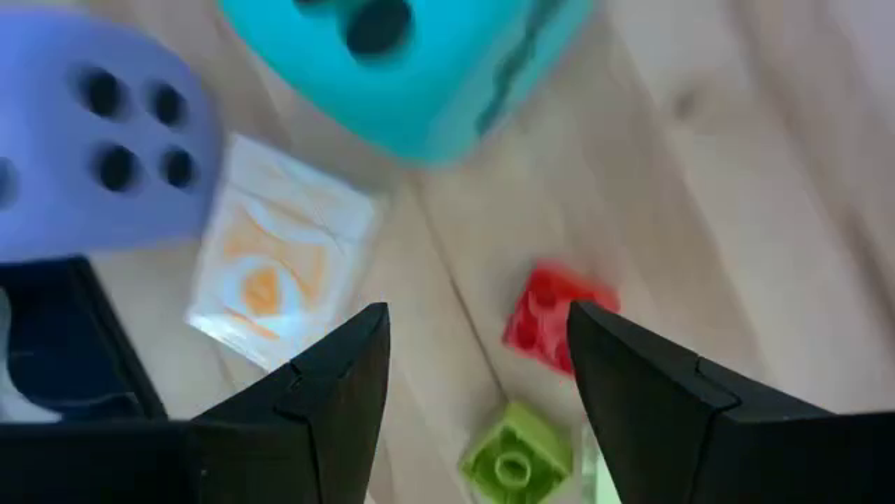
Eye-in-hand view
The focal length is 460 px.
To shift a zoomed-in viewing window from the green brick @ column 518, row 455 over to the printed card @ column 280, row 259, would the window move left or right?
left
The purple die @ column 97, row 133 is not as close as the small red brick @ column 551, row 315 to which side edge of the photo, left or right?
right
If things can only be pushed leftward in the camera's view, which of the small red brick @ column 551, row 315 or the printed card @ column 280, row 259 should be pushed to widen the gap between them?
the printed card
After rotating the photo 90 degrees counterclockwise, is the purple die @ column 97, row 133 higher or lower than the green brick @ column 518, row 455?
lower
